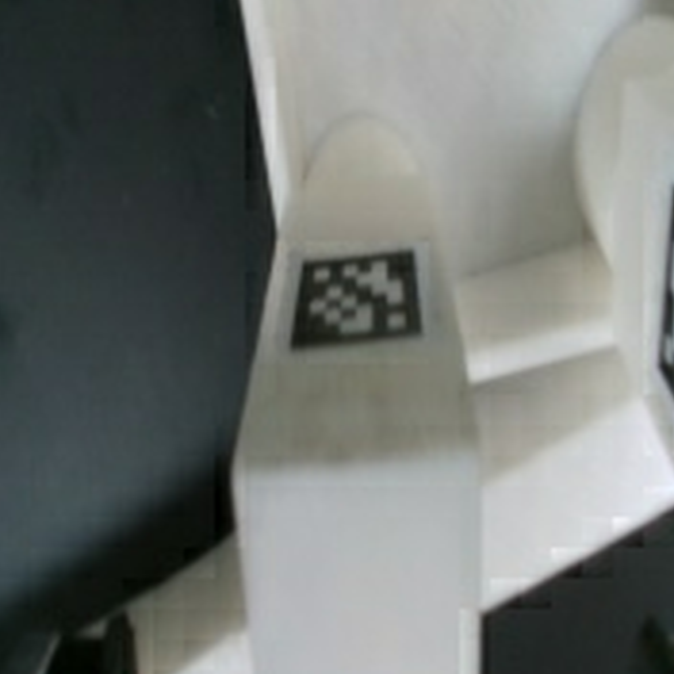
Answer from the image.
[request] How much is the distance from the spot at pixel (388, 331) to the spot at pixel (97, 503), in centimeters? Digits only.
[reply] 12.7
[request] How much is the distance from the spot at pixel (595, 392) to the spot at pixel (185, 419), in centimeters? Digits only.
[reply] 11.0
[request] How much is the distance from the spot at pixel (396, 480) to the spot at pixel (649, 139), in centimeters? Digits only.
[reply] 6.8
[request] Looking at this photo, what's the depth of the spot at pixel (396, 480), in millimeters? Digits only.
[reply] 74
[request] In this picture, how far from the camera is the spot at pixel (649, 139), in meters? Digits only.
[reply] 0.110
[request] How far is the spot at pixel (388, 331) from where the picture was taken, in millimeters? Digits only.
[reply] 91
